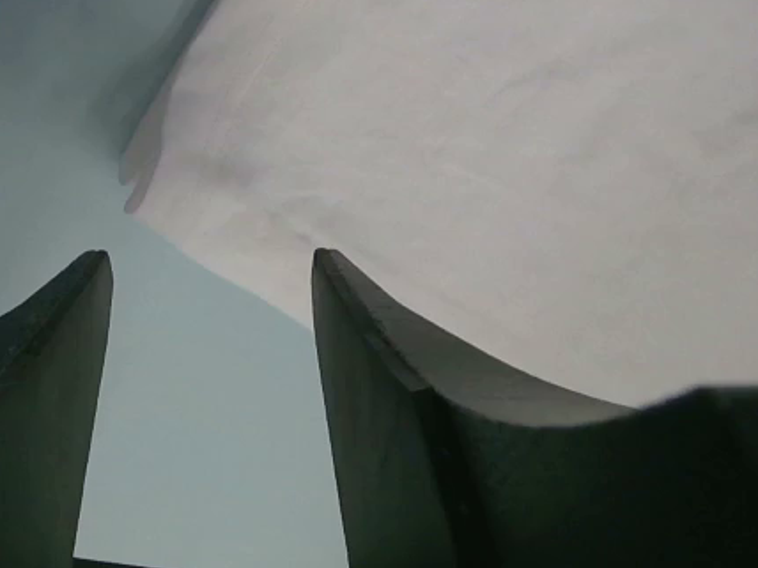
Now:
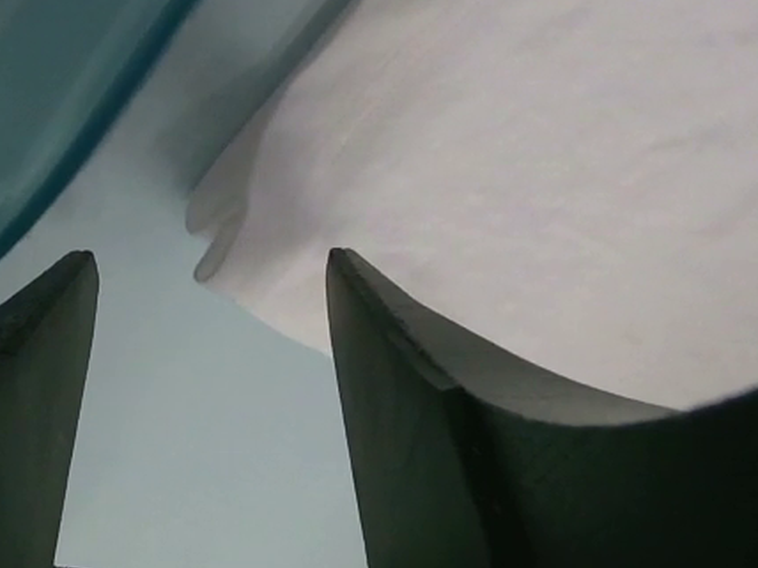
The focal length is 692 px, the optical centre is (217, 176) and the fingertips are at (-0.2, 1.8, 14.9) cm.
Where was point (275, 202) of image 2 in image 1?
[187, 149]
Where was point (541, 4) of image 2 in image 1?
out of view
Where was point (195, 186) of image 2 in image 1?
[125, 149]
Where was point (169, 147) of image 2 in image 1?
[101, 114]
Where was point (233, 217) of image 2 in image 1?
[152, 161]
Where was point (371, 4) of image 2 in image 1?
out of view
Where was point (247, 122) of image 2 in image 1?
[161, 86]
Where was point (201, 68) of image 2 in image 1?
[118, 41]
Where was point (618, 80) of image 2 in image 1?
[464, 28]
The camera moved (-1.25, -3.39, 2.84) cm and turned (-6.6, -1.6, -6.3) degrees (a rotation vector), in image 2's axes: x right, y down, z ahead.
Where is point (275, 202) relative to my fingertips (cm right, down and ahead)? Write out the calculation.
Match in image 1: (187, 149)
Lens distortion: small
Without the rotation = (187, 149) rotated by (6.6, 1.6, 6.3) degrees = (214, 67)
Shift in y = 67 − 202 = -135 px
Pixels from centre = 67 − 176 = -109 px
Depth = (focal length × move down − pixels from centre × move ahead) / shift = (692 × (-3.39) − (-109) × 2.84) / (-135) = (-2345.88 − (-309.56)) / (-135) = -2036.32 / (-135) = 15.1 cm
Right of the camera = (x − centre x) × depth / focal length = (275 − 217) × 15.1 / 692 = 1.3 cm
Down from the camera = (y − centre y) × depth / focal length = (202 − 176) × 15.1 / 692 = 0.6 cm
Offset = (right, down, depth) − fingertips = (1.3, 0.6, 15.1) − (-0.2, 1.8, 14.9) = (1.5, -1.2, 0.2) cm
Between the fingers? maybe
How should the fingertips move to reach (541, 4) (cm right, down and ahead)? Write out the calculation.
Match in image 1: out of view, so can't triangulate
Estimated depth ≈ 14.4 cm
Right of the camera = (x − centre x) × depth / focal length = (541 − 217) × 14.4 / 692 = 6.7 cm
Down from the camera = (y − centre y) × depth / focal length = (4 − 176) × 14.4 / 692 = -3.6 cm
Offset = (right, down, depth) − fingertips = (6.7, -3.6, 14.4) − (-0.2, 1.8, 14.9) = (6.9, -5.4, -0.5) cm
Between the fingers? no
